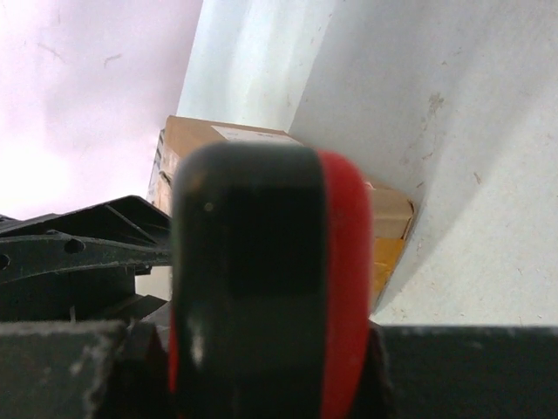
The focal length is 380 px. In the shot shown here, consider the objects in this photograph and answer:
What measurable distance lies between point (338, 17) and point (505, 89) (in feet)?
0.551

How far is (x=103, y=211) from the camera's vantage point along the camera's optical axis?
22.3cm

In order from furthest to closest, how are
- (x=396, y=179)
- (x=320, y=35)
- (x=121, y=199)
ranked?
1. (x=320, y=35)
2. (x=396, y=179)
3. (x=121, y=199)

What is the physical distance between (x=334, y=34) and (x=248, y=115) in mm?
156

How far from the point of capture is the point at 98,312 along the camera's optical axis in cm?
23.8

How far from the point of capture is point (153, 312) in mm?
244

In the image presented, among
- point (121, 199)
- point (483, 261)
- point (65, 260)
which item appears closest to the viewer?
point (65, 260)

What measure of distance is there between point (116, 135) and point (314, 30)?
1.718ft

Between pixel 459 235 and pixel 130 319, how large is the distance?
0.210 metres

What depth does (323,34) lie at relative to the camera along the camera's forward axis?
0.337 meters

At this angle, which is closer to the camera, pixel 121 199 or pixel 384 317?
pixel 121 199

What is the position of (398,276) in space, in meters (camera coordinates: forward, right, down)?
(0.260, 0.081, 0.046)

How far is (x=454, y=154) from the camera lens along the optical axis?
22.9cm

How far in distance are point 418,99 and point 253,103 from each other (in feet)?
0.767

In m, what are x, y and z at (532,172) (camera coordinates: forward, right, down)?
(0.194, 0.127, -0.019)

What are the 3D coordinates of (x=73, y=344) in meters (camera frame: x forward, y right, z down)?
(0.041, -0.023, 0.015)

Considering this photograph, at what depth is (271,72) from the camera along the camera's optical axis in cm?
41.0

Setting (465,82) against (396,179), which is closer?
(465,82)

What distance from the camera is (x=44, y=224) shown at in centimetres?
19.3

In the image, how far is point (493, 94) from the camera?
0.694ft

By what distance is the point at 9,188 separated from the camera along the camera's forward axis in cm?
69.7

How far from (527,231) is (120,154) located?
2.408 ft

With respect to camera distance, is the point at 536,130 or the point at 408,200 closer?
the point at 536,130
